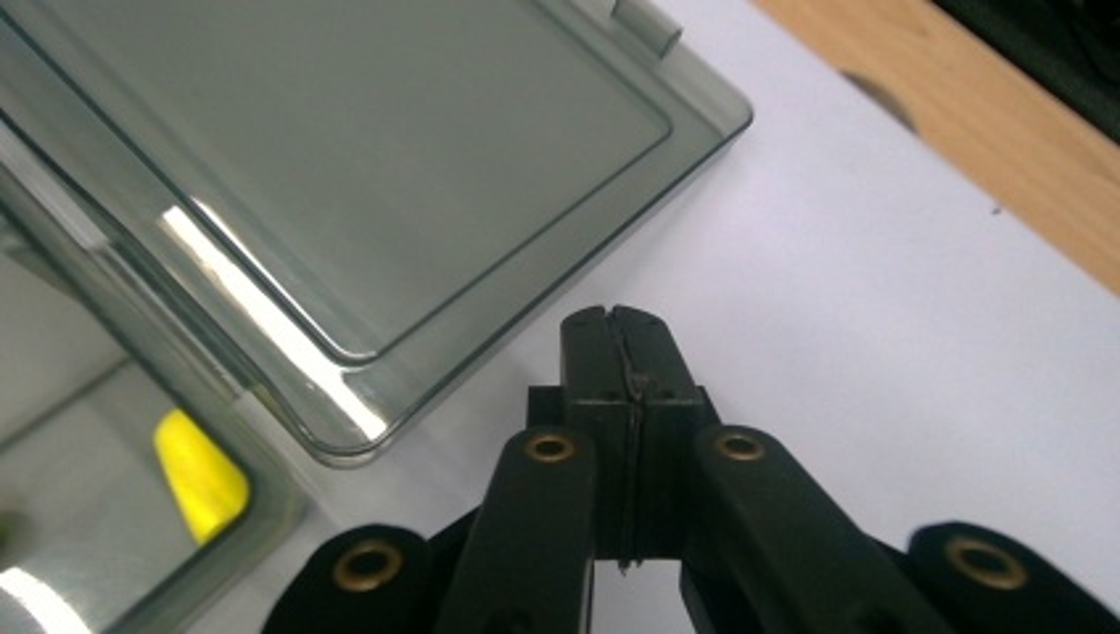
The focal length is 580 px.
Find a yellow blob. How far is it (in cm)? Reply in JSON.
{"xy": [204, 474], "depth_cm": 9.7}
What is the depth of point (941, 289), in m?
0.158
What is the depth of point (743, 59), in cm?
17.4
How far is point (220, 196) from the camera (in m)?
0.121
